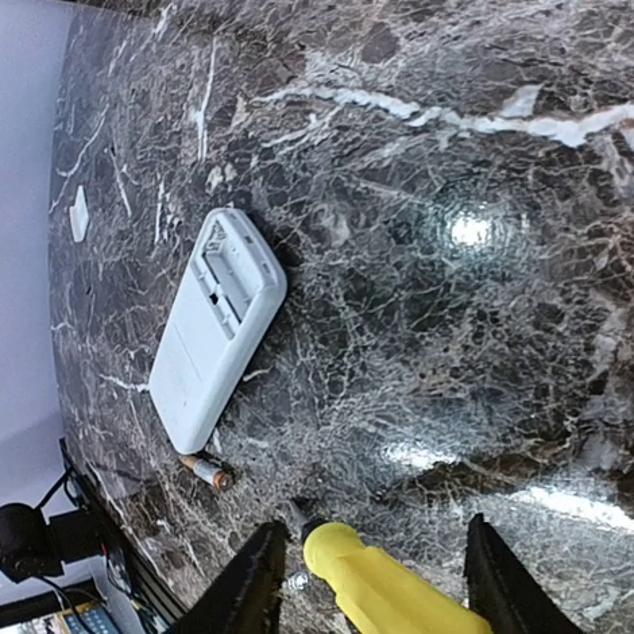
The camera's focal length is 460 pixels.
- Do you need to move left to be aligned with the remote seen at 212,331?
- Yep.
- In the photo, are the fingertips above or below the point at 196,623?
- Above.
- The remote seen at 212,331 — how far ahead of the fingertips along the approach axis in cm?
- About 10.5 centimeters.
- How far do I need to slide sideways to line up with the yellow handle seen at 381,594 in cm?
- Right: 0.1 centimeters.
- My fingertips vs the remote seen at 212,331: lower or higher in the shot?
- Lower.
